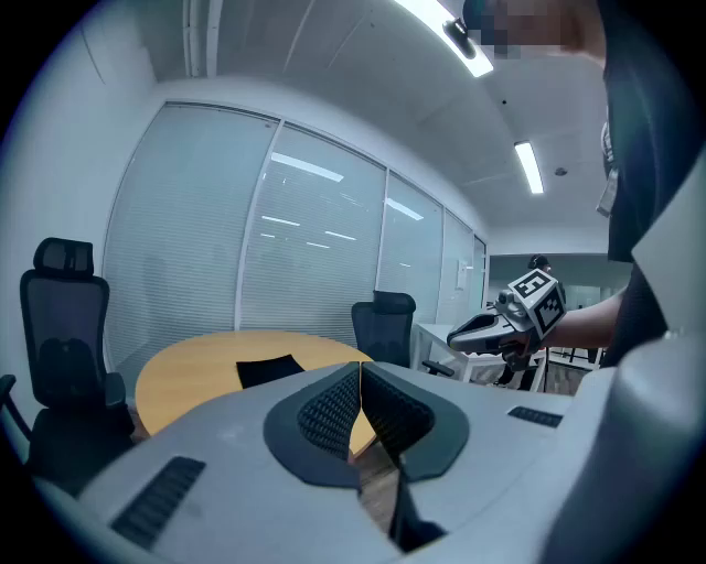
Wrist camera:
The spot at <314, 361> is at a depth of 71 cm.
Of the two, the spot at <258, 274> and the spot at <399, 248>, the farther is the spot at <399, 248>.
In terms of distance to the camera, between the spot at <355, 220> and the spot at <498, 370> the larger belongs to the spot at <498, 370>.
By my estimate, the spot at <444, 202> is 214 cm from the camera.
The spot at <410, 303> sits 112 cm from the camera.
Between the spot at <410, 303> and the spot at <444, 202>, the distance is 190 cm.
